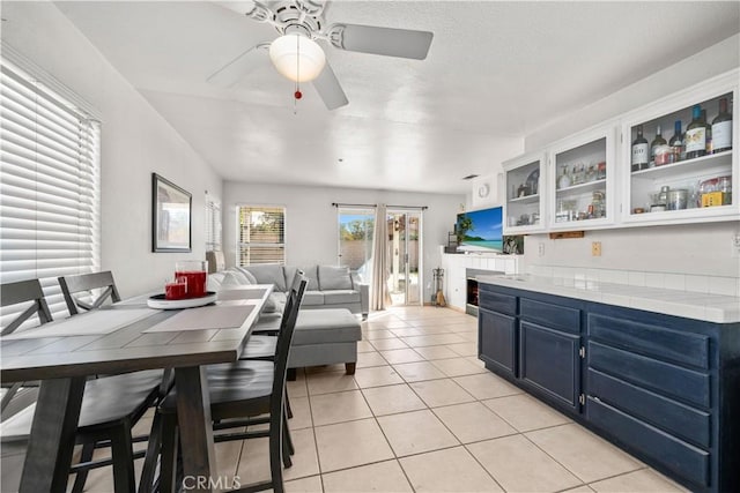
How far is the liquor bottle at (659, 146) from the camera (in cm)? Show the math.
Opposite edges: (660, 125), (651, 166)
Real size ≈ 26.9 cm
Apparent size = √((660 - 651)² + (166 - 125)²) = 42 px
Focal length ≈ 310 px
Depth = focal length × real size / apparent size = 310 × 26.9 / 42 = 198.5 cm
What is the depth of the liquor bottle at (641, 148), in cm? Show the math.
Opposite edges: (640, 125), (640, 170)
Real size ≈ 29.8 cm
Apparent size = 170 - 125 = 45 px
Depth = focal length × real size / apparent size = 310 × 29.8 / 45 = 205.3 cm
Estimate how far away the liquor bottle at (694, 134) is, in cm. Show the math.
Opposite edges: (695, 105), (695, 157)
Real size ≈ 30.6 cm
Apparent size = 157 - 105 = 52 px
Depth = focal length × real size / apparent size = 310 × 30.6 / 52 = 182.4 cm
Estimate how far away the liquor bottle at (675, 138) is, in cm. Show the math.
Opposite edges: (676, 120), (676, 161)
Real size ≈ 25.5 cm
Apparent size = 161 - 120 = 41 px
Depth = focal length × real size / apparent size = 310 × 25.5 / 41 = 192.8 cm
